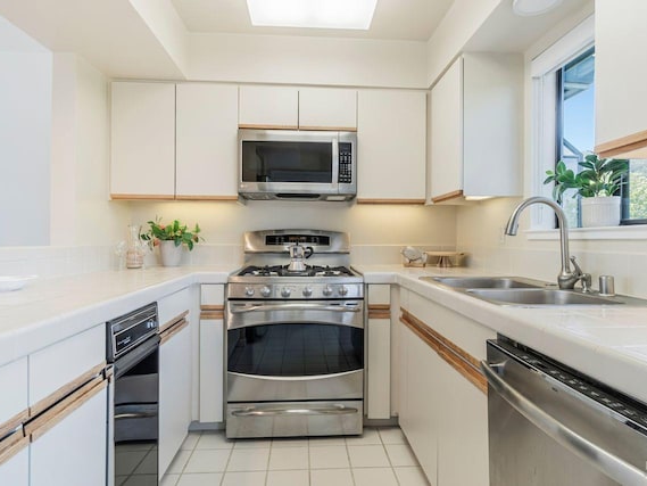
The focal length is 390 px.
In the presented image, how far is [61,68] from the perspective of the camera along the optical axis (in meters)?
2.05

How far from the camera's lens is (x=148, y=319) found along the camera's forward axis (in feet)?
4.79

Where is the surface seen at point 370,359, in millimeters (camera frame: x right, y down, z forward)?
(262, 652, 2189)

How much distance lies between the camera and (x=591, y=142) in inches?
67.2

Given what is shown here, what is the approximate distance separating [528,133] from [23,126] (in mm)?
2839

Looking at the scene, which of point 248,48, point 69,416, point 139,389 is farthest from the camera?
point 248,48

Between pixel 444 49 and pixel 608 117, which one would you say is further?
pixel 444 49

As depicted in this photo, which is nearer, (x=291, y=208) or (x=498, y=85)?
(x=498, y=85)

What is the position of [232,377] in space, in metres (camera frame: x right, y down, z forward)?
(-0.48, 0.72, 2.09)

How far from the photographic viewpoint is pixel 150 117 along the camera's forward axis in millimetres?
2392

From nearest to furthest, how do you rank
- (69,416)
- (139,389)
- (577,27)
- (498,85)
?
(69,416) → (139,389) → (577,27) → (498,85)

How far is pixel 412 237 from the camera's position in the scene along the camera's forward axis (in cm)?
281

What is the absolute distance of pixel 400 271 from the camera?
2273 mm

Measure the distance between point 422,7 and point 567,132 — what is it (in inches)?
40.6

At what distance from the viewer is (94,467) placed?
108 cm

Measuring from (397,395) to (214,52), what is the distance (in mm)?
2306

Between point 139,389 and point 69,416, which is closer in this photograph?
point 69,416

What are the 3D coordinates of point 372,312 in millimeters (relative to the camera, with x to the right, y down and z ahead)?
(276, 391, 2194)

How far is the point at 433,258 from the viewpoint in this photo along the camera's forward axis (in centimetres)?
274

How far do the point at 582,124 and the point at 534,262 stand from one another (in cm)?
66

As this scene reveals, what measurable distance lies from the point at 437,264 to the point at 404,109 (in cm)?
106

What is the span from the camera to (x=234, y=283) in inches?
82.6

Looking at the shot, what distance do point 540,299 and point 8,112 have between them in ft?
9.90
